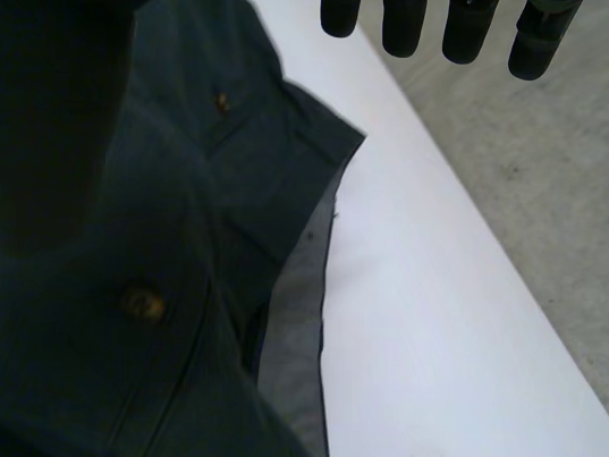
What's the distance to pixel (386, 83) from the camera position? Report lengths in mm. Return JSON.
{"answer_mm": 689}

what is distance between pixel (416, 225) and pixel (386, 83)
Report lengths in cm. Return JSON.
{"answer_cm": 27.9}

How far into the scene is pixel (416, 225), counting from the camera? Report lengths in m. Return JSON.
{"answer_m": 0.521}

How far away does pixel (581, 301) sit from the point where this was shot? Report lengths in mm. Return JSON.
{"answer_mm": 603}

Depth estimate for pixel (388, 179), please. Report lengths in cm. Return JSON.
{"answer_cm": 53.3}

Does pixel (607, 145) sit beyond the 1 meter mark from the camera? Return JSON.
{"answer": false}

